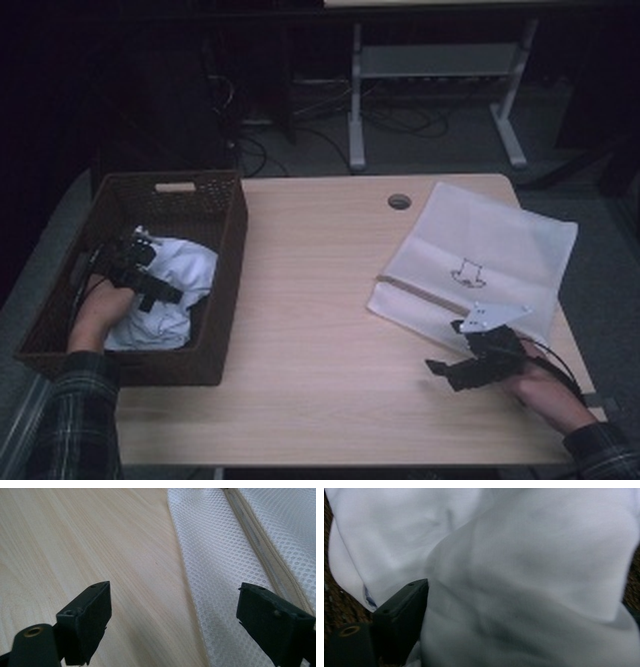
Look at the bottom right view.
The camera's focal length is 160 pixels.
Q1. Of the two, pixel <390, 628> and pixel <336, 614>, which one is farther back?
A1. Pixel <336, 614>

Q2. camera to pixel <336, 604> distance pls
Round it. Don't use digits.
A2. Thirteen centimetres

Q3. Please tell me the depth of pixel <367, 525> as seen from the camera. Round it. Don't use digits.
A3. Eleven centimetres

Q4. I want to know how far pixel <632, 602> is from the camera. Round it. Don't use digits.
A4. Twelve centimetres

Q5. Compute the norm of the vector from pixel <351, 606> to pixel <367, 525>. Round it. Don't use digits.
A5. Six centimetres

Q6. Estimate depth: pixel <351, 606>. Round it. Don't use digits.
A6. Twelve centimetres

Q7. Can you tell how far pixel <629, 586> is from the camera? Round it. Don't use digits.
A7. Twelve centimetres

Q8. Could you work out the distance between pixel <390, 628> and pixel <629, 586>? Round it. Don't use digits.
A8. Sixteen centimetres

